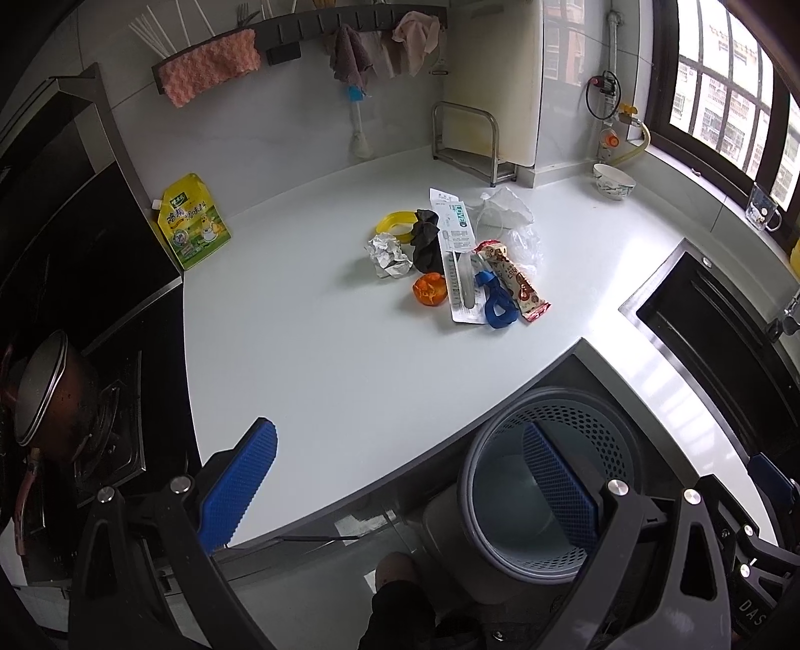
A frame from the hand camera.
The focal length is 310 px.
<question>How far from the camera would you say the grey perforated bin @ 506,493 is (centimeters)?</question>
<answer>51.0 cm</answer>
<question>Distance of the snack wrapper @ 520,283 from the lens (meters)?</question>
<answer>0.369 m</answer>
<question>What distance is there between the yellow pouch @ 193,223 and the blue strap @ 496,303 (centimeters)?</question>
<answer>59.3 cm</answer>
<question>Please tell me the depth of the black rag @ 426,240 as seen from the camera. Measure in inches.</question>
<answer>16.1 in</answer>
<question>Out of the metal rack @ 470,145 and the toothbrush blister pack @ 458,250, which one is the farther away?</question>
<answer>the metal rack</answer>
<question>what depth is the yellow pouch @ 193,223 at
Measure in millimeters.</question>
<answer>495 mm</answer>
